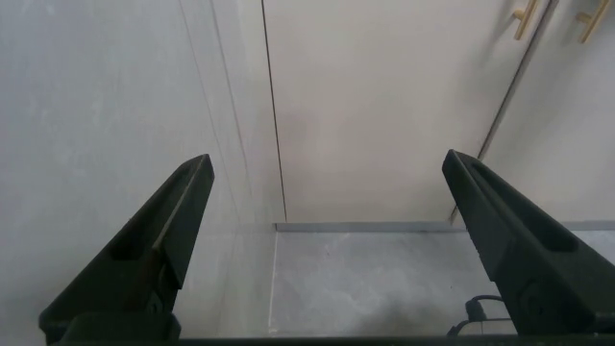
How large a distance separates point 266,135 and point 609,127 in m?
0.647

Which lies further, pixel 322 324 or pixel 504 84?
pixel 322 324

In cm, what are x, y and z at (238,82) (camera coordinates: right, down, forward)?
(-8.8, -12.0, 40.0)

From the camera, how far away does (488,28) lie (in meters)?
0.450

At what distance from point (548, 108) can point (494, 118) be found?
96 millimetres

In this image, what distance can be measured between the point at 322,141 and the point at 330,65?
0.148 m

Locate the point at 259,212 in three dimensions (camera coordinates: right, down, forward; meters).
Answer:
(-0.087, 0.067, 0.566)

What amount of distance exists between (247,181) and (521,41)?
46.0 centimetres

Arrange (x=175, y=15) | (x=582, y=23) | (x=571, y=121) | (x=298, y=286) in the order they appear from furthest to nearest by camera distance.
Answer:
1. (x=298, y=286)
2. (x=571, y=121)
3. (x=582, y=23)
4. (x=175, y=15)

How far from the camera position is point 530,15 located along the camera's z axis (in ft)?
1.365

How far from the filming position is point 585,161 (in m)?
0.645

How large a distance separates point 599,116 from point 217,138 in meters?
0.684

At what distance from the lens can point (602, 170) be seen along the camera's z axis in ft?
2.183

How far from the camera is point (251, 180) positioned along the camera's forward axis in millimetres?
479

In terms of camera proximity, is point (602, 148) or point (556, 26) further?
point (602, 148)

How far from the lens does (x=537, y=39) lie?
0.462 meters

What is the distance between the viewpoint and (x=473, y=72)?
49.6 centimetres

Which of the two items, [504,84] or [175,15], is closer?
[175,15]

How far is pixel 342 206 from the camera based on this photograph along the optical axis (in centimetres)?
71.7

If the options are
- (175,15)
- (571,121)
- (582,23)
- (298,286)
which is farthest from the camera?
(298,286)

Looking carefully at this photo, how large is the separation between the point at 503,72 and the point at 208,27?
460 mm

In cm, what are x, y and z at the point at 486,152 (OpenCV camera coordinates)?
(35.2, -4.6, 61.0)

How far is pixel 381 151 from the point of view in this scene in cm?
60.4
